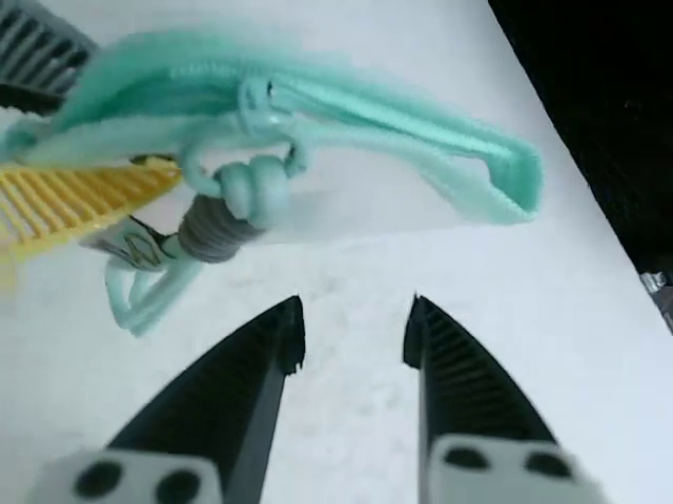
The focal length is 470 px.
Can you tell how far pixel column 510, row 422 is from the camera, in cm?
9.0 cm.
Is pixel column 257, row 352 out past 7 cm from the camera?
Yes.
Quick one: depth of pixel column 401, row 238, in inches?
14.2 in.
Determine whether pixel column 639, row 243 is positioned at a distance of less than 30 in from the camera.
Yes.
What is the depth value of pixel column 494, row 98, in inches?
17.0 in.
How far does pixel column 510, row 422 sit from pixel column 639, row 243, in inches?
18.6 in.
